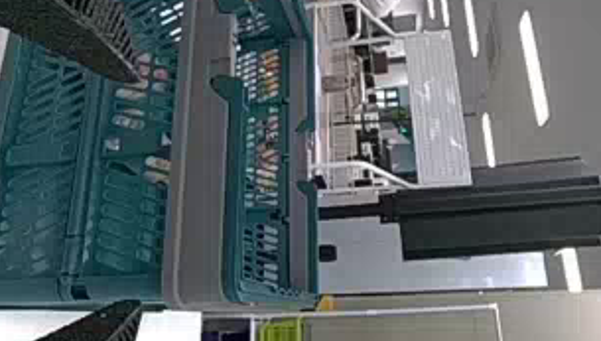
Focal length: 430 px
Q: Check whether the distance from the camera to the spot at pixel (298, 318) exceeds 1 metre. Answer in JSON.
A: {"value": true}
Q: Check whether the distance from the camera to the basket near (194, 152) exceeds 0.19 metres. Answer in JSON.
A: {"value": true}
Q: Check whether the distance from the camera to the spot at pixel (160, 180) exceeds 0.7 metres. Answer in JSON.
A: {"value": false}
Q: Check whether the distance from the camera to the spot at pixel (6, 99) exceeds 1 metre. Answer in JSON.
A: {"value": false}
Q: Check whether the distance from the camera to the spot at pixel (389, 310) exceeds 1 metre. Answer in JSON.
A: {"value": true}
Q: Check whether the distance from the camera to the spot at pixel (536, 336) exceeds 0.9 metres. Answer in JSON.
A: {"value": true}
